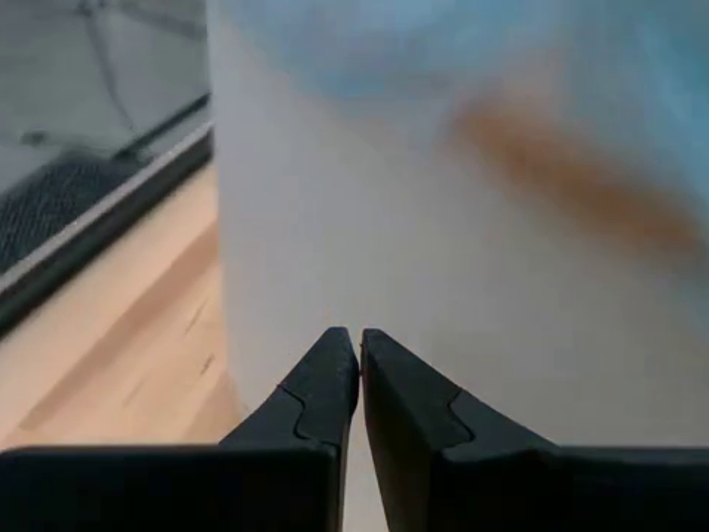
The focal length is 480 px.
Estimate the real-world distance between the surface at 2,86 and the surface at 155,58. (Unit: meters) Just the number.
0.76
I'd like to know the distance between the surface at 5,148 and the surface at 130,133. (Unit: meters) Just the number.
0.47
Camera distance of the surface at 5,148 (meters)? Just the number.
1.74
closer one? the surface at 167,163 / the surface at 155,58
surface at 167,163
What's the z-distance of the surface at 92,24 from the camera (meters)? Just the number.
2.64
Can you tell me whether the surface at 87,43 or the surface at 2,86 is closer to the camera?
surface at 2,86
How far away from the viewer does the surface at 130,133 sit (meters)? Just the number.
1.97
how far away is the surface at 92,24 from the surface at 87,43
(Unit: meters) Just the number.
0.26
